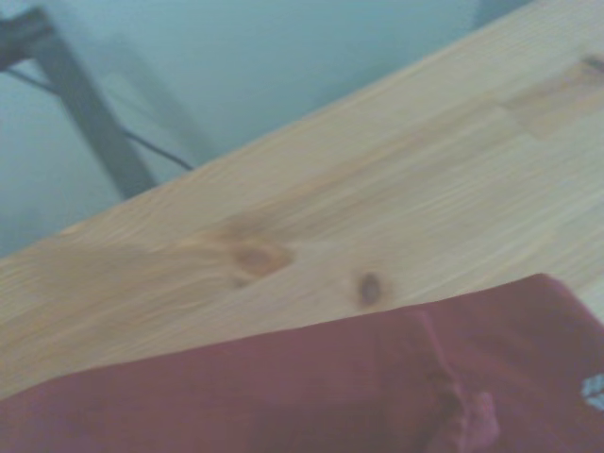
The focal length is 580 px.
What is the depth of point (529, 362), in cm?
24.5
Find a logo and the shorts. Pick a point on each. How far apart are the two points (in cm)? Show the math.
Logo: pixel (592, 391), depth: about 23.6 cm
Shorts: pixel (494, 370), depth: about 24.5 cm
Gap in the image plane: about 3.7 cm
Depth gap = 24.5 - 23.6 = 0.9 cm
Total distance = sqrt(gap in the image plane^2 + depth gap^2) = sqrt(3.7^2 + 0.9^2) = 3.8 cm
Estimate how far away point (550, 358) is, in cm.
24.5
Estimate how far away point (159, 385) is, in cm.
26.4
